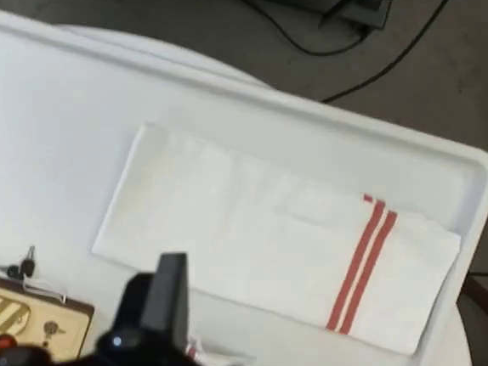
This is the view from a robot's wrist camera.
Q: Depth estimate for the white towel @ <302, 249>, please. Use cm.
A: Maybe 63.8 centimeters.
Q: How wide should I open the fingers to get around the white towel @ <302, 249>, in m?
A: 0.141 meters
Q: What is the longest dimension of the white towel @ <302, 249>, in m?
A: I'd put the white towel @ <302, 249> at 0.344 meters.
